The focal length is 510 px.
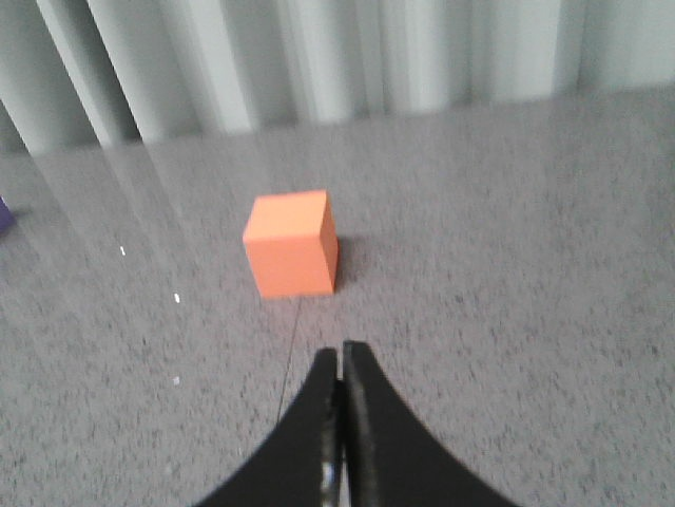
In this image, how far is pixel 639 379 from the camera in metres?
0.31

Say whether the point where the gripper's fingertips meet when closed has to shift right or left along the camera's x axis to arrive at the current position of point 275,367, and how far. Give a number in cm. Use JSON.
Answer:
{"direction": "left", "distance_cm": 4.7}

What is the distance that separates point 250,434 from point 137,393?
0.10 m

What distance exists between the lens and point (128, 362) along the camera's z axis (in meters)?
0.39

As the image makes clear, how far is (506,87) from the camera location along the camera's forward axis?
2.192 feet

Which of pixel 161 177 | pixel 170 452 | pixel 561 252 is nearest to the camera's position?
pixel 170 452

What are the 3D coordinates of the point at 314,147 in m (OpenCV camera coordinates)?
(-0.034, -0.120, 0.650)

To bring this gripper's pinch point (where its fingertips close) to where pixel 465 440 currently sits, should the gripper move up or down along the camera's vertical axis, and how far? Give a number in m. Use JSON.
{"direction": "down", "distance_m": 0.082}

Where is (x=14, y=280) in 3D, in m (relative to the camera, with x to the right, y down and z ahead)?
(-0.316, 0.037, 0.504)

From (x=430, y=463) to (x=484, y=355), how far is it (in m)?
0.29

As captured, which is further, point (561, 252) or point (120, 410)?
point (561, 252)

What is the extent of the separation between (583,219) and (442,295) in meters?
0.15

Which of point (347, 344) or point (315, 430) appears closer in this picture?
point (315, 430)

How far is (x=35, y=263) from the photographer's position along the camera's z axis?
52.3 centimetres

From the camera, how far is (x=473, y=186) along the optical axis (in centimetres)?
51.7

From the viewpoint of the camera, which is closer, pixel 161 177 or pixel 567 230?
pixel 567 230

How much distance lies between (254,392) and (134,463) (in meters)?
0.08

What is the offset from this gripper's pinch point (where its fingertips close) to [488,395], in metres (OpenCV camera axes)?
(0.090, 0.063, 0.204)

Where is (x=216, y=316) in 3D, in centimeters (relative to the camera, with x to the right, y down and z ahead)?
(-10.1, 6.0, 42.0)

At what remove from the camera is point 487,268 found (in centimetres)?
41.5

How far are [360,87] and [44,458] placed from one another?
53.8 cm

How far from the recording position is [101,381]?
38.0 cm

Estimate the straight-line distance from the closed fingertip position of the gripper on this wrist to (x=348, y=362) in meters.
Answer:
0.02

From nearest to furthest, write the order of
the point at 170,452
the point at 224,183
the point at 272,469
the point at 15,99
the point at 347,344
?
the point at 272,469 → the point at 347,344 → the point at 170,452 → the point at 224,183 → the point at 15,99

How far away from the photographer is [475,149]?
1.898 feet

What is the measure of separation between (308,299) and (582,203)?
261 millimetres

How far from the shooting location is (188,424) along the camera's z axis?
338mm
